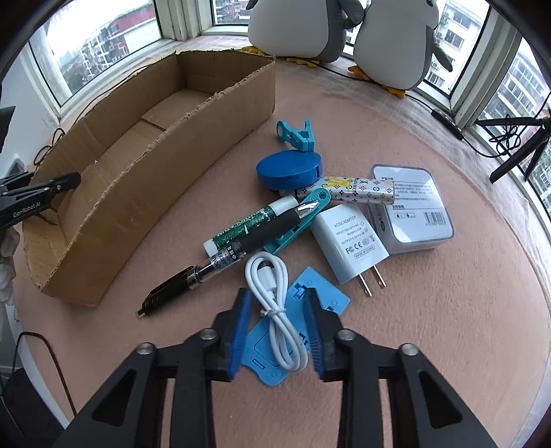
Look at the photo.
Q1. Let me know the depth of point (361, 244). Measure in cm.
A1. It's roughly 12.6 cm from the lens.

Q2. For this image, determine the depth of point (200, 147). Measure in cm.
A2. I'd estimate 13.6 cm.

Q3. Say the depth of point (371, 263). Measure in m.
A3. Somewhere near 0.121 m.

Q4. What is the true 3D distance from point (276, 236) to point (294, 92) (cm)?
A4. Close to 20.5 cm.

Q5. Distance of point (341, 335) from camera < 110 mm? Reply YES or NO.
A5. YES

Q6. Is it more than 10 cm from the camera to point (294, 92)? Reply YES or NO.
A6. YES

